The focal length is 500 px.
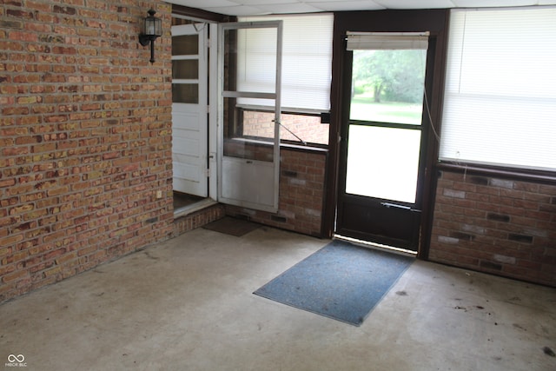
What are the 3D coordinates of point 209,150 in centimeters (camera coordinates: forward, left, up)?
(602, 82, 42)

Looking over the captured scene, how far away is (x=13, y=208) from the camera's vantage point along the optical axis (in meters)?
3.74

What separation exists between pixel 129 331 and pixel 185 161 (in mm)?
3119

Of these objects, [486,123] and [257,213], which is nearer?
[486,123]

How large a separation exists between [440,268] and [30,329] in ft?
11.5

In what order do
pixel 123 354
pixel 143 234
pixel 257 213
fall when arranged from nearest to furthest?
pixel 123 354 < pixel 143 234 < pixel 257 213

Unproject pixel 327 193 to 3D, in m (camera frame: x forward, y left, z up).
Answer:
(5.48, -0.54, -0.09)

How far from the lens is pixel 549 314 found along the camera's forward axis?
390 centimetres

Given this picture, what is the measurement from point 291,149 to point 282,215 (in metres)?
0.78

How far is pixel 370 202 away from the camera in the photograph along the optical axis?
17.4ft

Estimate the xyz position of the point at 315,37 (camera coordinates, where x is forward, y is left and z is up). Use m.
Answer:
(5.25, -0.40, 1.55)

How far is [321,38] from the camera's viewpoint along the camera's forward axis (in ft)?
17.1

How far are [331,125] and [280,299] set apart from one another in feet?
6.81

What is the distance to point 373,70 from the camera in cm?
507

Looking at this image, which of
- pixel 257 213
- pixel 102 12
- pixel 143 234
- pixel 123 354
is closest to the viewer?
pixel 123 354

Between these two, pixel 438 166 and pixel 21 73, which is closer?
pixel 21 73

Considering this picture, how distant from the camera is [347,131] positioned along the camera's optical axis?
17.5 ft

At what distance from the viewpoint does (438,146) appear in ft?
15.7

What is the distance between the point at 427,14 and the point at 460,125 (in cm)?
107

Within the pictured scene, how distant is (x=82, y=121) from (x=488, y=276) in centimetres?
385

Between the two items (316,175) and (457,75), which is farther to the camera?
(316,175)

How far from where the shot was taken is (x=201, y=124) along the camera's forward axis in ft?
19.6

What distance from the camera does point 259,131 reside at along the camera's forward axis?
564cm
